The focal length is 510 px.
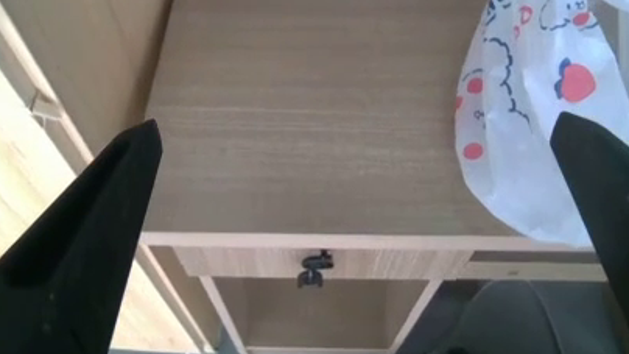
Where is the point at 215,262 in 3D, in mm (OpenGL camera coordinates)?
(-101, -88, -532)

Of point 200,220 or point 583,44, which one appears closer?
point 583,44

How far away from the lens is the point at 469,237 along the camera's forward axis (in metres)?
0.437

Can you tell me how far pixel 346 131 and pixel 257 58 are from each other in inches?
5.08

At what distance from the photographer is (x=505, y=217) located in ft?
1.364

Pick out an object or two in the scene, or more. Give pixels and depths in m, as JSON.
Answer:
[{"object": "bag", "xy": [587, 69], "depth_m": 0.356}]

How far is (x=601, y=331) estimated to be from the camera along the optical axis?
1.107 meters

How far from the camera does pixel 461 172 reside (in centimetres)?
47.0

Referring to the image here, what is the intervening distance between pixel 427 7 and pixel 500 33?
6.62 inches

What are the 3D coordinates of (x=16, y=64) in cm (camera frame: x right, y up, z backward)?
(-19.9, 7.4, -34.1)

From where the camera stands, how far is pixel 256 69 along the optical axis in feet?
1.740

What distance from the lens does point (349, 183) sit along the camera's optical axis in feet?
1.514

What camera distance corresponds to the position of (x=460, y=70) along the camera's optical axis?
0.537 meters

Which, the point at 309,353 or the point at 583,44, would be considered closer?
the point at 583,44

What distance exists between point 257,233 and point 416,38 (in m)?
0.282

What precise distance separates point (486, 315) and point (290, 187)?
81.5 centimetres

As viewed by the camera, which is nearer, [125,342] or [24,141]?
[24,141]

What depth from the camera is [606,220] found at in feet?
0.357
